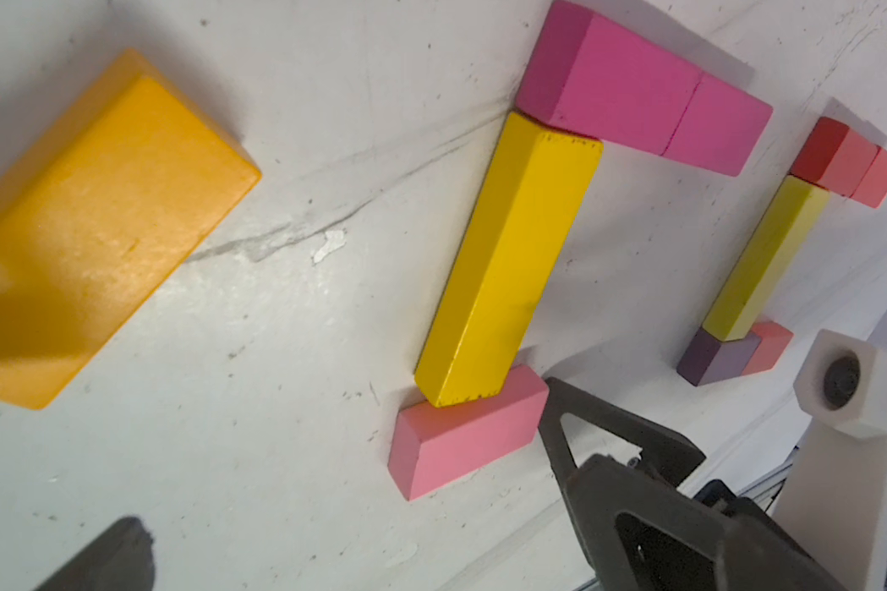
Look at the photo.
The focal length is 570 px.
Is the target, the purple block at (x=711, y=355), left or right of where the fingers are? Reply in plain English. Horizontally, the purple block at (x=711, y=355) is offset from the gripper to the right.
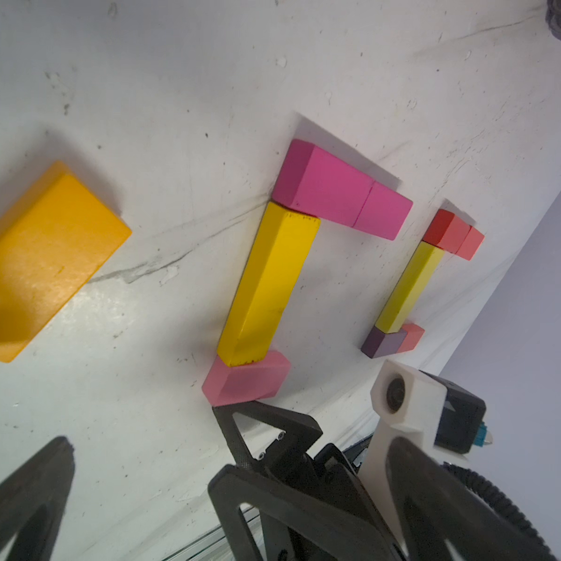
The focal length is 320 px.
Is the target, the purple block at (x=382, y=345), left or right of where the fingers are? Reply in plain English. Horizontally, the purple block at (x=382, y=345) is offset from the gripper to the right.
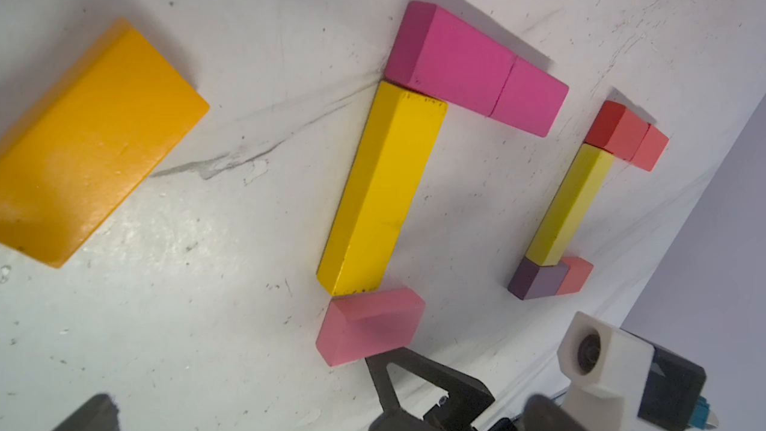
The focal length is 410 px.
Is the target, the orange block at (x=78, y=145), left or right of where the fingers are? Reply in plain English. Horizontally, the orange block at (x=78, y=145) is offset from the gripper to the left.
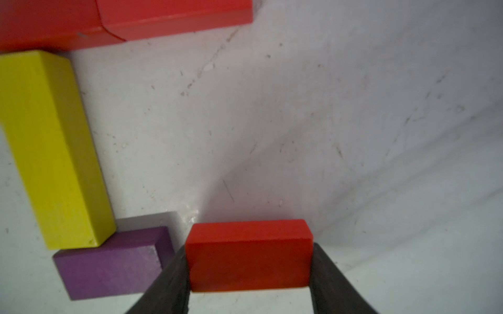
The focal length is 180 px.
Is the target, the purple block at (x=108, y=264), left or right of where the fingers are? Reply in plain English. Horizontally, the purple block at (x=108, y=264) is offset from the gripper to the left.
